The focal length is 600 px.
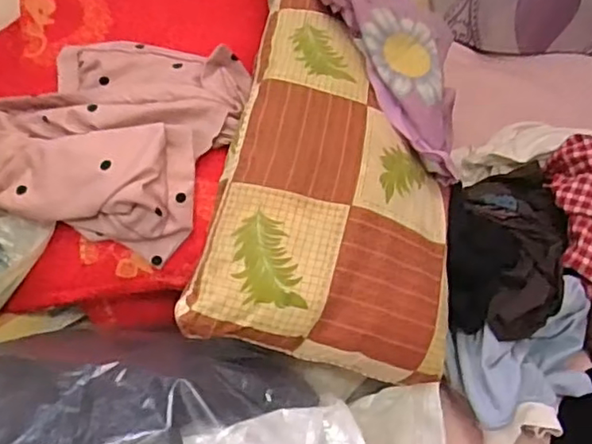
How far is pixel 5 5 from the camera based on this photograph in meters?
1.13

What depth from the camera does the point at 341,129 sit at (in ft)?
2.51

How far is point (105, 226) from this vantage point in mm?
747

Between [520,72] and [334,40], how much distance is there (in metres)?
0.56

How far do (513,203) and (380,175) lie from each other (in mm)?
297

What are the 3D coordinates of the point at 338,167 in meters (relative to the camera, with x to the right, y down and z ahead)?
(0.052, -0.067, 0.739)

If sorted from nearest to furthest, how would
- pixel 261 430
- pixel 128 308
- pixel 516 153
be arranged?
pixel 261 430 → pixel 128 308 → pixel 516 153

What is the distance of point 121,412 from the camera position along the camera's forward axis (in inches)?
23.65

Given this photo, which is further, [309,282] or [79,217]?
[79,217]

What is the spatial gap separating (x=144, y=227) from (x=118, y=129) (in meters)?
0.12

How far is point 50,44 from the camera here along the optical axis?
3.069 feet

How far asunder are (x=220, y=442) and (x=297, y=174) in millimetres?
309

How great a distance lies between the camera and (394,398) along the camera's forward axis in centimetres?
77.9

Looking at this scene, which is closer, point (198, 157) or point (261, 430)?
point (261, 430)

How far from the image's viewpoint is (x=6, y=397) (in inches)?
24.41

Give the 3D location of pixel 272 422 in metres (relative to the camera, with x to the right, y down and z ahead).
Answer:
(-0.025, 0.218, 0.664)

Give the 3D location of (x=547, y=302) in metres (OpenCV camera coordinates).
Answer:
(0.348, 0.111, 0.821)

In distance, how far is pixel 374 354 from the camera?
710mm

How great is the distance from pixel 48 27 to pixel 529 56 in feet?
3.00

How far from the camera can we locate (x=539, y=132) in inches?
41.64

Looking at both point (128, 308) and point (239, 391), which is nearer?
point (239, 391)

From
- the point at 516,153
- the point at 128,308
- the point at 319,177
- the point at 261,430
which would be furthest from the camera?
the point at 516,153

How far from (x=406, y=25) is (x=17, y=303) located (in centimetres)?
63.8
